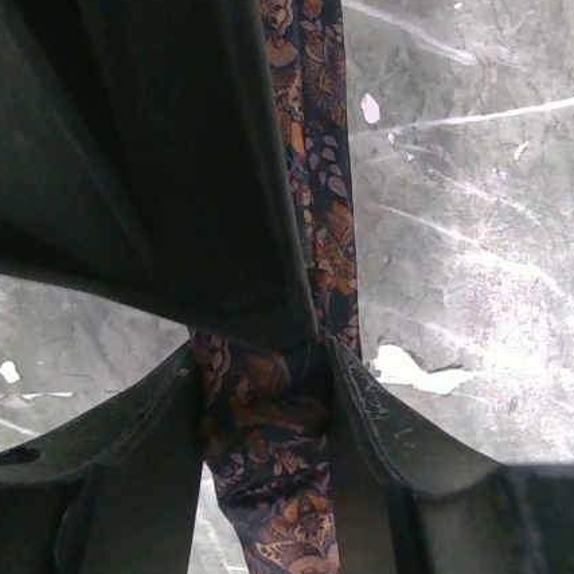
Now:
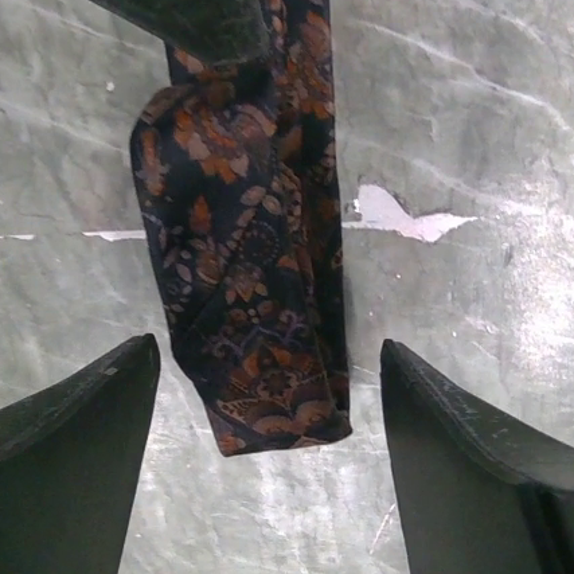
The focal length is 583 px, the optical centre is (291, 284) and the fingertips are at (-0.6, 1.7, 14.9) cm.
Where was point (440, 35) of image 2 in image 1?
[449, 217]
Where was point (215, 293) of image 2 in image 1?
[264, 467]
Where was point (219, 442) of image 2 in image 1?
out of view
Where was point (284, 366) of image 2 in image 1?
[320, 510]
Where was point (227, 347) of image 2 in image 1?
[271, 498]
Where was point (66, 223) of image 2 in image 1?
[104, 382]
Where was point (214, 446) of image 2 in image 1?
out of view
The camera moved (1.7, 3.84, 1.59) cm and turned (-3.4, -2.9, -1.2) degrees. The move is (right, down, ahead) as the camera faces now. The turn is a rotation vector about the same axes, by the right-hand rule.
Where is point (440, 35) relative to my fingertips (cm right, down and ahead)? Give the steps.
Same point in image 1: (449, 217)
Lens distortion: small
With the camera's turn undone = (449, 217) rotated by (3.4, 2.9, 1.2) degrees = (484, 184)
Shift in y = 184 - 35 = 149 px
Pixels from centre = 184 - 284 = -100 px
Depth = (focal length * move down - pixels from centre * move ahead) / shift = (583 * 3.84 - (-100) * 1.59) / 149 = (2238.72 - (-159)) / 149 = 2397.72 / 149 = 16.1 cm
Right of the camera = (x - centre x) * depth / focal length = (440 - 291) * 16.1 / 583 = 4.1 cm
Down from the camera = (y - centre y) * depth / focal length = (35 - 284) * 16.1 / 583 = -6.9 cm
Offset = (right, down, depth) - fingertips = (4.1, -6.9, 16.1) - (-0.6, 1.7, 14.9) = (4.7, -8.6, 1.2) cm
Between the fingers? no
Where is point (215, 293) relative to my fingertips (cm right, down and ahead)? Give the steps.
Same point in image 1: (264, 467)
Lens distortion: small
With the camera's turn undone = (264, 467) rotated by (3.4, 2.9, 1.2) degrees = (290, 429)
Shift in y = 429 - 293 = 136 px
Pixels from centre = 429 - 284 = 145 px
Depth = (focal length * move down - pixels from centre * move ahead) / shift = (583 * 3.84 - 145 * 1.59) / 136 = (2238.72 - 230.55) / 136 = 2008.17 / 136 = 14.8 cm
Right of the camera = (x - centre x) * depth / focal length = (215 - 291) * 14.8 / 583 = -1.9 cm
Down from the camera = (y - centre y) * depth / focal length = (293 - 284) * 14.8 / 583 = 0.2 cm
Offset = (right, down, depth) - fingertips = (-1.9, 0.2, 14.8) - (-0.6, 1.7, 14.9) = (-1.3, -1.5, -0.1) cm
Between the fingers? maybe
